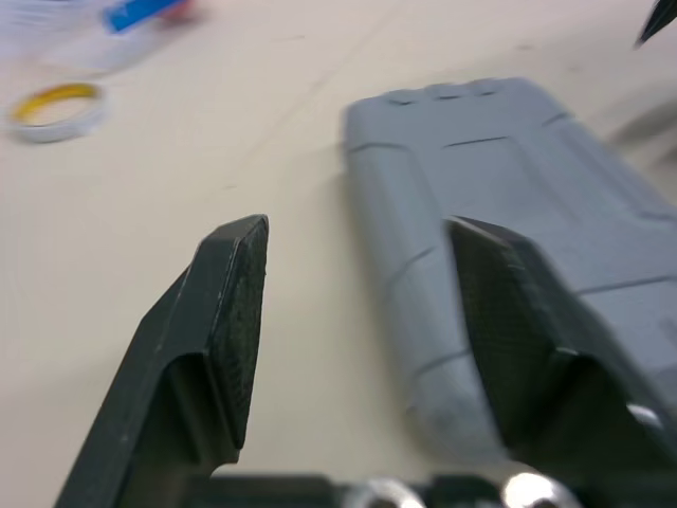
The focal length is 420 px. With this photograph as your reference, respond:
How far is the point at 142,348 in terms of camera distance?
59mm

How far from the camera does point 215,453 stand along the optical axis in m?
0.066

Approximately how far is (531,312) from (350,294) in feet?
0.396

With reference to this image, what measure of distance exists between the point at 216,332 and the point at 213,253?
0.017 metres

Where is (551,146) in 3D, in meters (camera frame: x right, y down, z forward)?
(0.099, -0.050, 0.193)

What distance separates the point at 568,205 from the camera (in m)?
0.165

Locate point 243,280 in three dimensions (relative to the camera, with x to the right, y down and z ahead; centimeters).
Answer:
(-1.7, 0.5, 7.2)

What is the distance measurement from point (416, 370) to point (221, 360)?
7.8cm

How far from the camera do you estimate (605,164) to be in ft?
0.596

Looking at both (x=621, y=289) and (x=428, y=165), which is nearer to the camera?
(x=621, y=289)

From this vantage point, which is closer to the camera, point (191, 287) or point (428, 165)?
point (191, 287)

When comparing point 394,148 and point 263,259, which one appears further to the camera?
point 394,148

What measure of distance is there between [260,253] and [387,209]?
91 mm

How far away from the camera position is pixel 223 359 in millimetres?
61

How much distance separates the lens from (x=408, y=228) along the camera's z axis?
0.160 meters

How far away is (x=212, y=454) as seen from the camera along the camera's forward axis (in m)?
0.065

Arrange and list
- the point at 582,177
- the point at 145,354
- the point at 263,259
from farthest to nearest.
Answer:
the point at 582,177 > the point at 263,259 > the point at 145,354

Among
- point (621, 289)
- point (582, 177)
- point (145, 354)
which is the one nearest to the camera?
point (145, 354)

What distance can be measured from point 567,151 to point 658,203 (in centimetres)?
4.4

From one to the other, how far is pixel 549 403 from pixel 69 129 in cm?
35.9

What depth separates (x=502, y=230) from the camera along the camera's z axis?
83 mm

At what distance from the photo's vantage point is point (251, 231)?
0.081m

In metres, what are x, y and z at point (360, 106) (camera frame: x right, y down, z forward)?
(0.011, -0.080, 0.226)
